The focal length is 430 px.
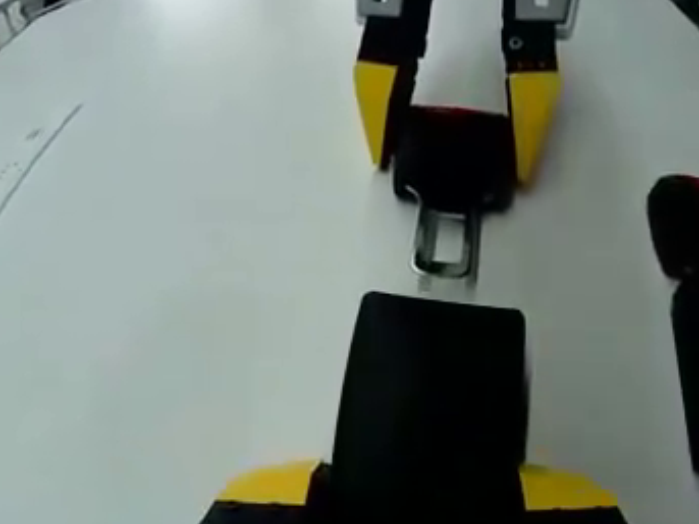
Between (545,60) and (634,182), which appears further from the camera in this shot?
(634,182)

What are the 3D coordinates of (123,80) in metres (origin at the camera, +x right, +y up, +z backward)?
(-0.199, 0.153, -0.311)

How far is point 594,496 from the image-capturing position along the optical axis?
75mm

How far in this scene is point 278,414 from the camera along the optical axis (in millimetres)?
140

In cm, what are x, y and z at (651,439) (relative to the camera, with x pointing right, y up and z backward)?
(10.3, -6.3, -11.4)

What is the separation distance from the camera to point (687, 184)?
14.2 centimetres

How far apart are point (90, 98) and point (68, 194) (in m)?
0.131

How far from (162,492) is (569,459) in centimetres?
13.9

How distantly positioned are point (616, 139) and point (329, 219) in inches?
6.59

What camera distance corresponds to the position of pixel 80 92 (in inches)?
12.48

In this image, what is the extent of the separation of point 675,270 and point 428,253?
108 mm

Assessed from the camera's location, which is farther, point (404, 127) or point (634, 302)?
point (404, 127)

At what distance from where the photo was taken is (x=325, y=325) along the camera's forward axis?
15.8 cm

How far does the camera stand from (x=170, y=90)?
282 mm

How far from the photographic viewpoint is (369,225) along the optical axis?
0.184 meters

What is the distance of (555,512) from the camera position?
74 mm

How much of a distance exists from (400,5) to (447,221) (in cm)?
10.1

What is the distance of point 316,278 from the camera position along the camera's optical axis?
6.72 inches

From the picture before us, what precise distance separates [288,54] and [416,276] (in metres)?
0.213

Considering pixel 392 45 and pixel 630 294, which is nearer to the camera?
pixel 630 294

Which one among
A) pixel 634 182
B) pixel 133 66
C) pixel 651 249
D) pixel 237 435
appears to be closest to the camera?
pixel 237 435

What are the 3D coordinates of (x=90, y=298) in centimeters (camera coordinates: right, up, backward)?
(-12.4, -1.7, -17.9)

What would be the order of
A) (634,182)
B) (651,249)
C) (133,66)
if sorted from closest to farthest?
(651,249) < (634,182) < (133,66)
